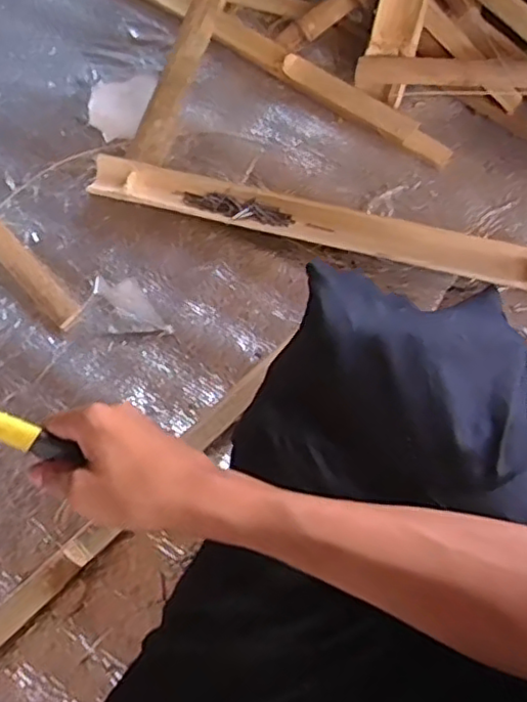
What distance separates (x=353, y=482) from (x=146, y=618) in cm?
26.9

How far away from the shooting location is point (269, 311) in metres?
0.696

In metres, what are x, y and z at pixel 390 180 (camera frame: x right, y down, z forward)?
(0.142, -0.192, 0.723)

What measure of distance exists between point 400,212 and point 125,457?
416 mm

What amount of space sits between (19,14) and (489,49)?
610 mm

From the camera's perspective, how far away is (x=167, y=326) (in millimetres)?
704

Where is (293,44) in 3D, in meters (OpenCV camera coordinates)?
(0.036, -0.374, 0.772)

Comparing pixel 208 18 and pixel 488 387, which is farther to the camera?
pixel 208 18

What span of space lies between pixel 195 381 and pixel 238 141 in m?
0.281

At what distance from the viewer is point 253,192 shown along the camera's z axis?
0.723 meters

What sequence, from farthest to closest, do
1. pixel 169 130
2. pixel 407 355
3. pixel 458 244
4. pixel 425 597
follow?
pixel 169 130
pixel 458 244
pixel 407 355
pixel 425 597

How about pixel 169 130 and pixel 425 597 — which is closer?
pixel 425 597

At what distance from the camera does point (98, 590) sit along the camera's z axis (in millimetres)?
622

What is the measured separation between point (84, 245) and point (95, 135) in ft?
0.455

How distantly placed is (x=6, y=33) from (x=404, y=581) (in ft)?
2.726

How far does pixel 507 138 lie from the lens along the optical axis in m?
0.710

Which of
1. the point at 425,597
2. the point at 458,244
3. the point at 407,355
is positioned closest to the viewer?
the point at 425,597

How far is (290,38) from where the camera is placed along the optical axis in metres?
0.771

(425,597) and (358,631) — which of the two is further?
(358,631)

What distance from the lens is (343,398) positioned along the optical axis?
1.481ft

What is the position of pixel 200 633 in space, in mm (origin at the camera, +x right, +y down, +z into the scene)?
(-43, 190, 477)

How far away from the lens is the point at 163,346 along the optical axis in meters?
0.700

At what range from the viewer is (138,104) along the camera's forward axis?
775 mm
